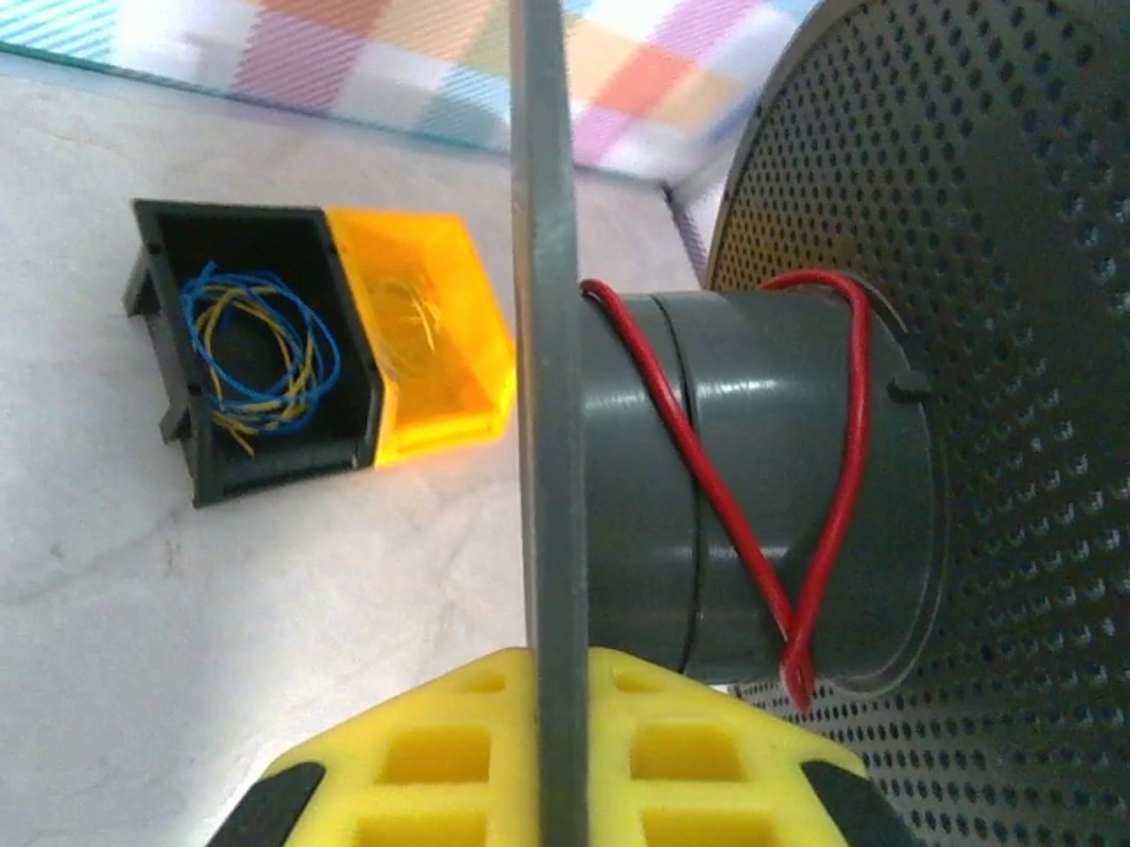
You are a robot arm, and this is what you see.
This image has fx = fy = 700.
Prompt: What is the depth value of the perforated disc? In m, please. Leave out the unit.
Response: 0.114

Prompt: Length of the yellow bin? In m, please. Leave out the unit.
Response: 0.184

Prompt: Tell me the distance from the camera to the yellow bin. In m, please. Leave out the unit.
Response: 0.582

